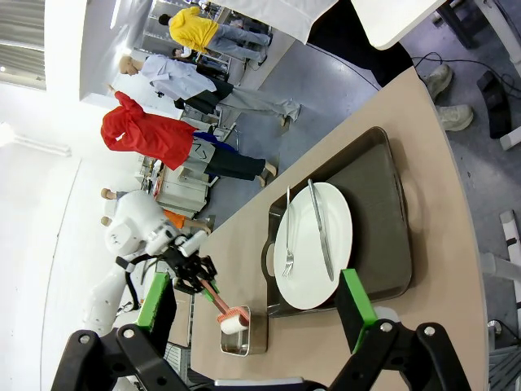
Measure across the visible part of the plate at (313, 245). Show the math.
Real span ≈ 25.5 cm
Edges: (300, 308), (325, 182)
Span in the image = √((325 − 300)² + (308 − 182)²) = 128 px
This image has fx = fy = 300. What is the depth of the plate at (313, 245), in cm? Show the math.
Distance from the camera = focal length × real span / span in the image = 300 × 25.5 / 128 = 59.8 cm
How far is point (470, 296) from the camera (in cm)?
28.6
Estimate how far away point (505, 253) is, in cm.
82.5
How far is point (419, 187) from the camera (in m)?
0.40
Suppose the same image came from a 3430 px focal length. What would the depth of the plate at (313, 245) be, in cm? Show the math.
Distance from the camera = focal length × real span / span in the image = 3430 × 25.5 / 128 = 683.3 cm
